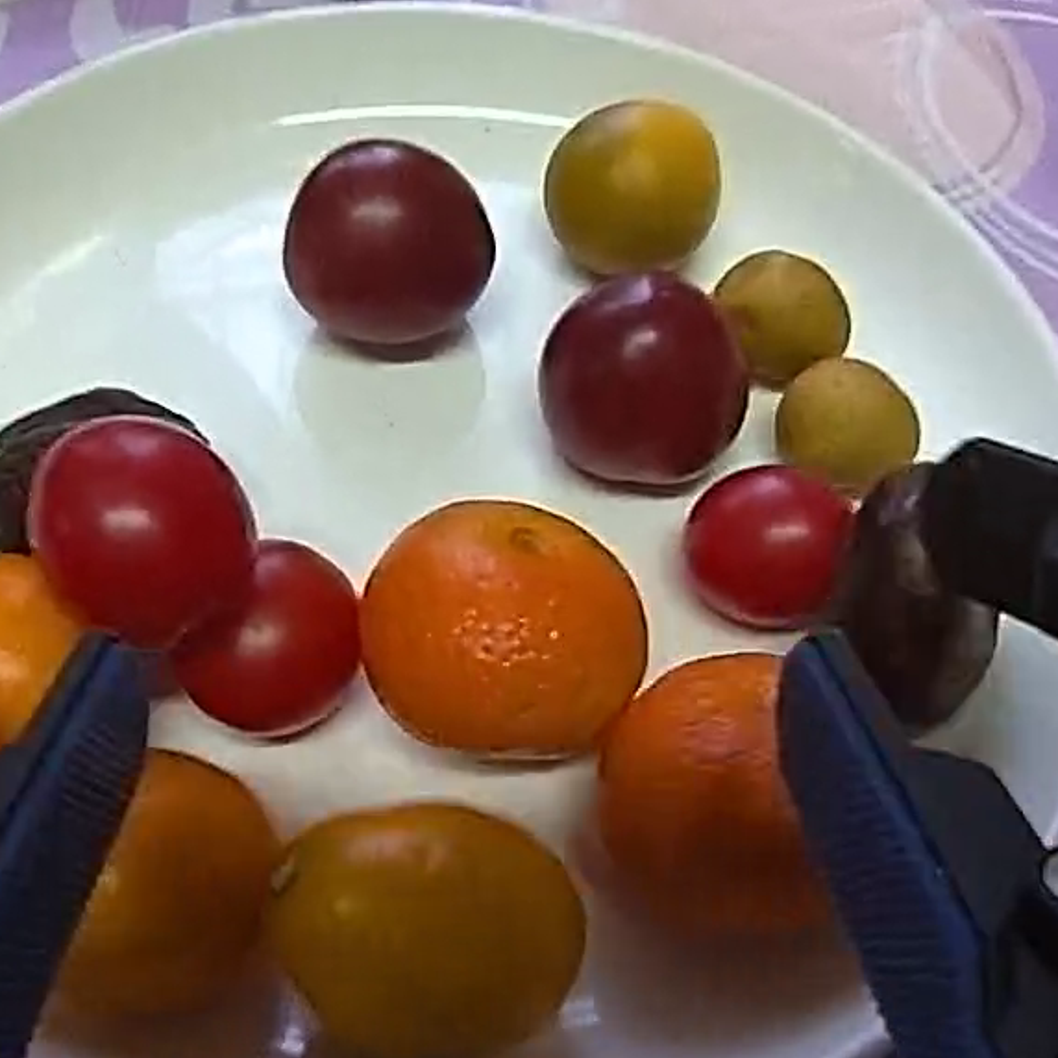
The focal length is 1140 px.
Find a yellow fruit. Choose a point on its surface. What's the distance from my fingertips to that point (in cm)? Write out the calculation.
Where the fingertips would meet: at (456, 664), depth ≈ 13.1 cm
Yellow fruit: at (635, 180), depth ≈ 23.3 cm
Forward = object depth − fingertip depth = 23.3 − 13.1 = 10.2 cm
Right of the fingertips ≈ 3.7 cm
Down from the fingertips ≈ -7.4 cm
Distance = √(forward² + right² + down²) = √(10.2² + 3.7² + (-7.4)²) = 13.1 cm
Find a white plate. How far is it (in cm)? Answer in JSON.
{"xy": [100, 230], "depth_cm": 24.9}
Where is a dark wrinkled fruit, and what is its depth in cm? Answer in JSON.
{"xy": [922, 639], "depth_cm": 15.7}
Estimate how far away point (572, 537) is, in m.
0.170
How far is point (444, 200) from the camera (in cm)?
21.9
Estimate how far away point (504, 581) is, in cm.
16.0
